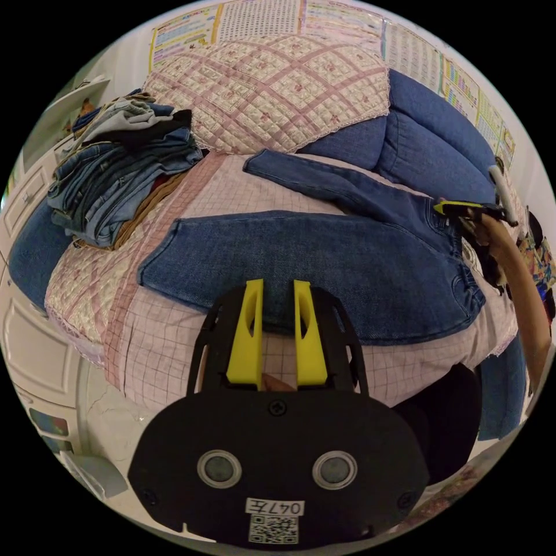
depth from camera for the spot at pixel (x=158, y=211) Maybe 0.310 m.
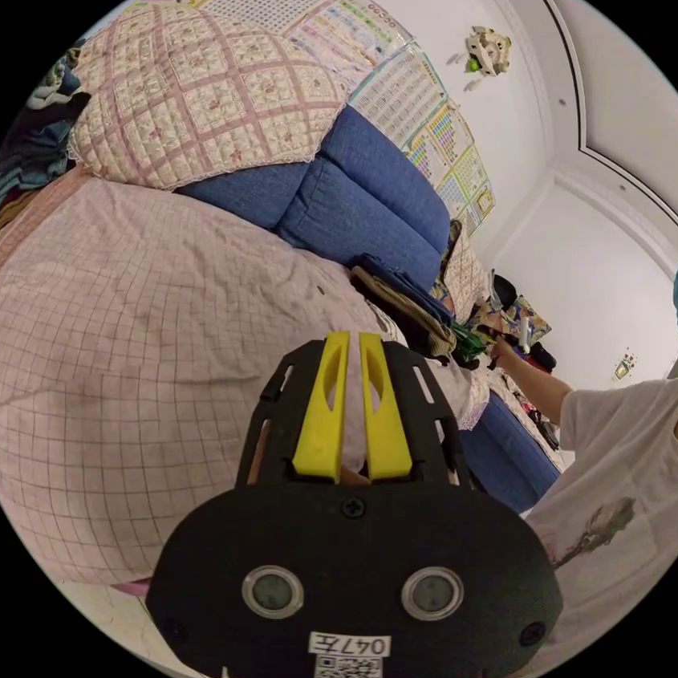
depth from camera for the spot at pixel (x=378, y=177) Maybe 0.772 m.
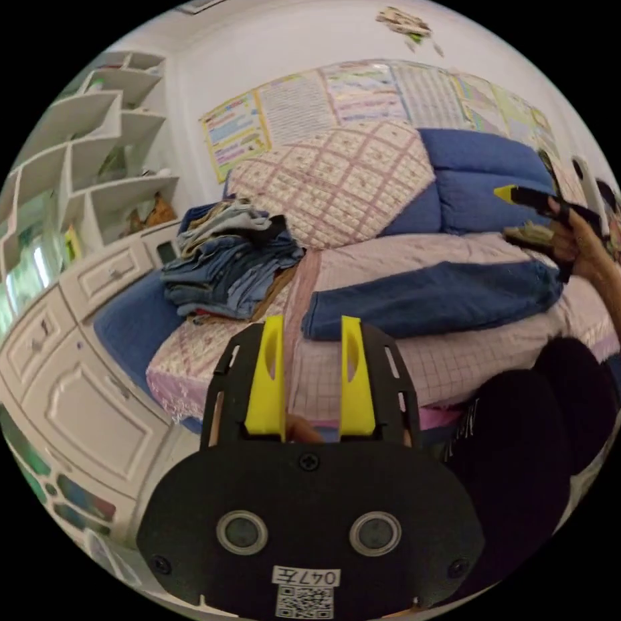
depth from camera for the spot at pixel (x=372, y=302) Maybe 0.418 m.
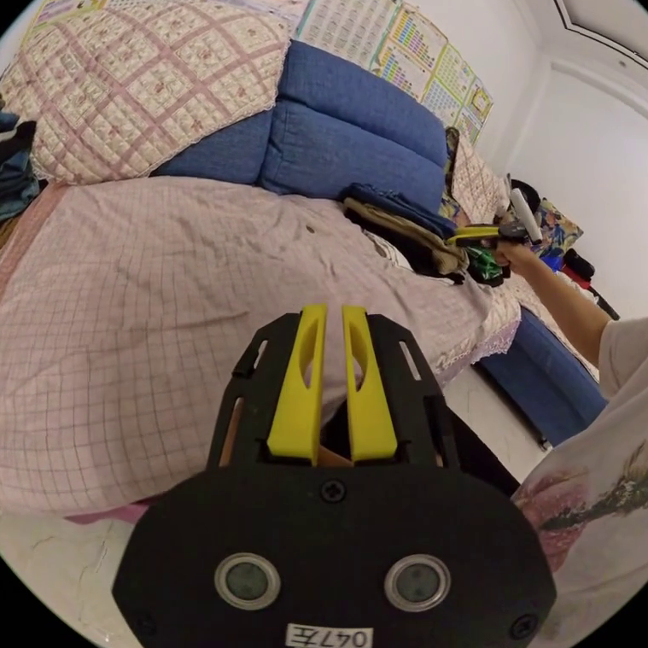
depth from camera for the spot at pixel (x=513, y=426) Maybe 1.204 m.
